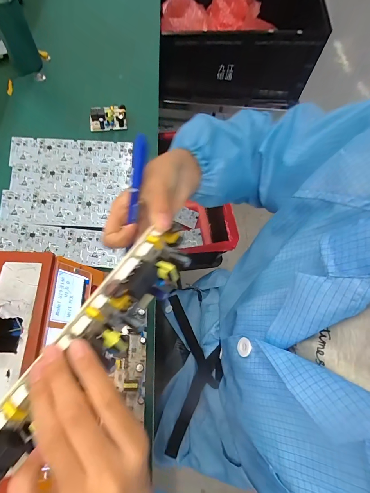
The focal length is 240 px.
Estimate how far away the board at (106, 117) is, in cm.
53.8
